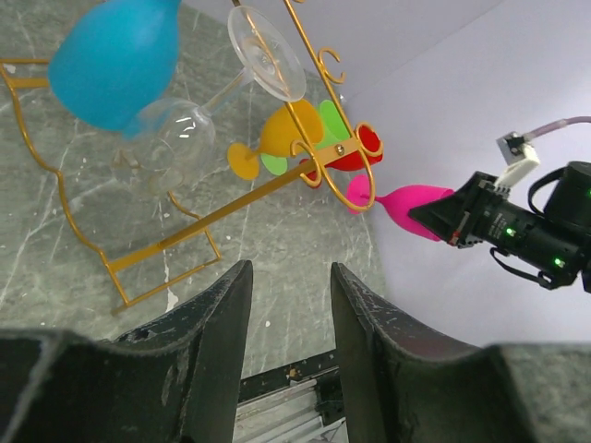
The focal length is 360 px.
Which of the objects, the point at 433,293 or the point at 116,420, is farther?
the point at 433,293

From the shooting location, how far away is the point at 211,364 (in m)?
0.082

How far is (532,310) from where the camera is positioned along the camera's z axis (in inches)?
29.33

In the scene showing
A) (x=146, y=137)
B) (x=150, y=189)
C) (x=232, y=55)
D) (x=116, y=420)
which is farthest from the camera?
(x=232, y=55)

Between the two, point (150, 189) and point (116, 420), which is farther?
point (150, 189)

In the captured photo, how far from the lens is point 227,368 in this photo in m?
0.099

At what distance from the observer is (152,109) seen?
0.923 ft

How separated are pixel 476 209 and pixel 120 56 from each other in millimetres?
412

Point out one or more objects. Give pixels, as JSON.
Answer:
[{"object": "clear wine glass", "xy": [175, 138]}, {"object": "red goblet", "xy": [355, 156]}]

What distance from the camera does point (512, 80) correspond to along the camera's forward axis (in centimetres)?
79.8

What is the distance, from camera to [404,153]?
0.964 metres

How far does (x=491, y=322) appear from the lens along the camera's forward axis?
2.608 feet

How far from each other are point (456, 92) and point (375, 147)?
0.319 metres

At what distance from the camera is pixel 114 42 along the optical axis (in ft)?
0.844

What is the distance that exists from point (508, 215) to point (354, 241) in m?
0.467

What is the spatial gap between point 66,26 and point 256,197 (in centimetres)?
41.9

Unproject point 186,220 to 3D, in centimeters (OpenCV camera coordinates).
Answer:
(-16.6, -0.6, 55.8)

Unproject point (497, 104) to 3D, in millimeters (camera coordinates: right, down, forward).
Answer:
(463, -272, 816)
